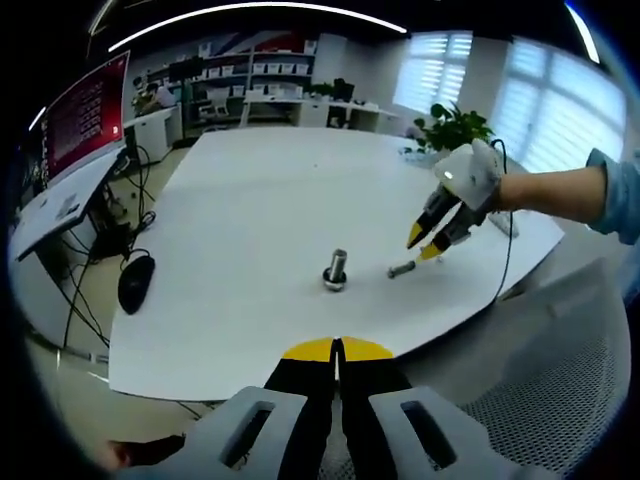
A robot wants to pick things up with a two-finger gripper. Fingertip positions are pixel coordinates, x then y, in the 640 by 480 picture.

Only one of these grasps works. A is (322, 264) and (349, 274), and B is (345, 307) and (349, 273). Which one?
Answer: A

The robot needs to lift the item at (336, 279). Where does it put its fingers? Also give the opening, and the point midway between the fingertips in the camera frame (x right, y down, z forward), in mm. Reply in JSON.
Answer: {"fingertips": [[325, 265], [347, 271]], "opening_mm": 33, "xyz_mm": [7, 36, 310]}

